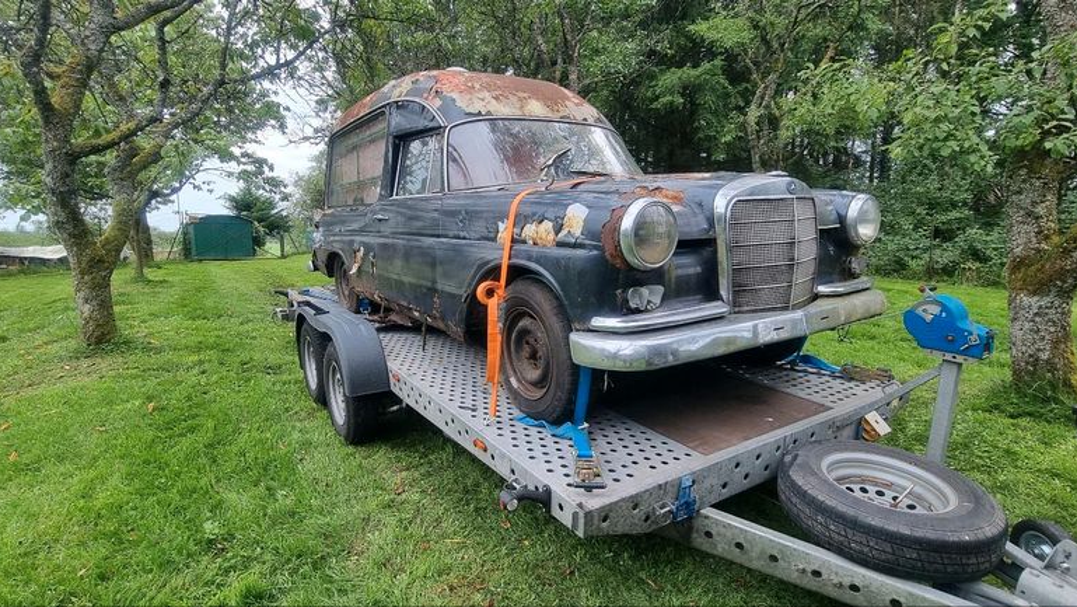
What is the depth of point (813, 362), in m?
3.830
